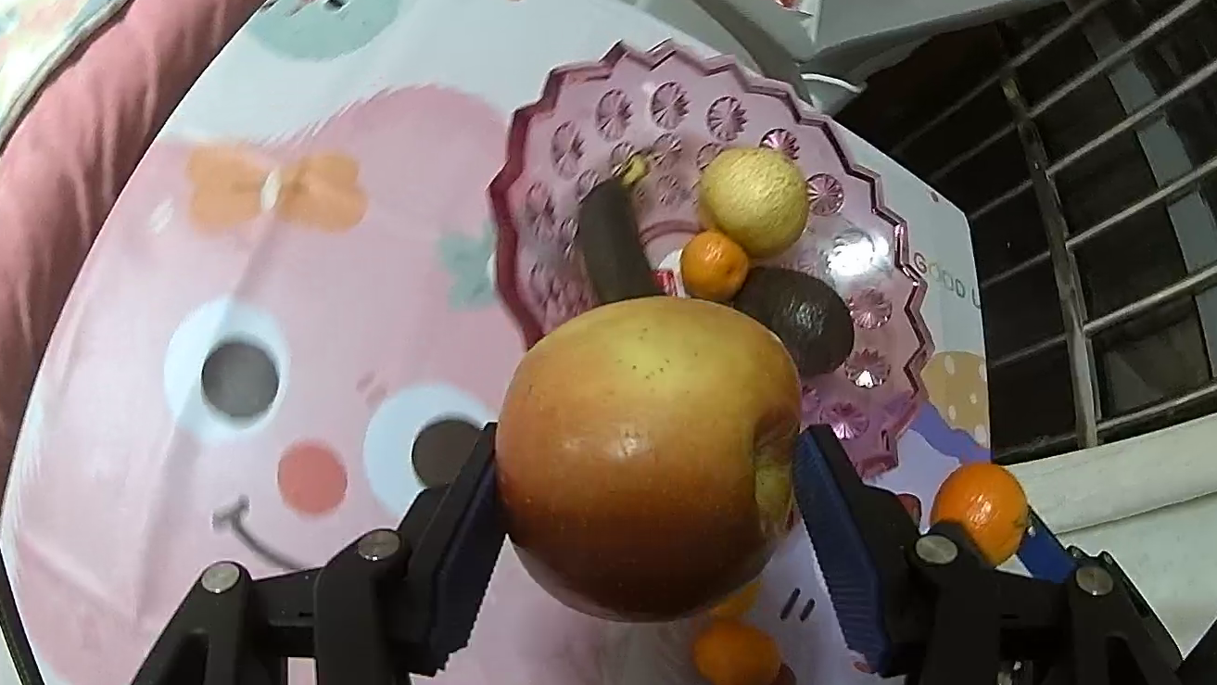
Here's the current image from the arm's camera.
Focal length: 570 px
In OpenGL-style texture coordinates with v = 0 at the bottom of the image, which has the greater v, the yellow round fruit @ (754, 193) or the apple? The yellow round fruit.
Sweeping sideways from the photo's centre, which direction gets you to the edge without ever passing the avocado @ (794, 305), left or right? Left.
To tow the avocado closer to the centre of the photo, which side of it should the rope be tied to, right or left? Left.
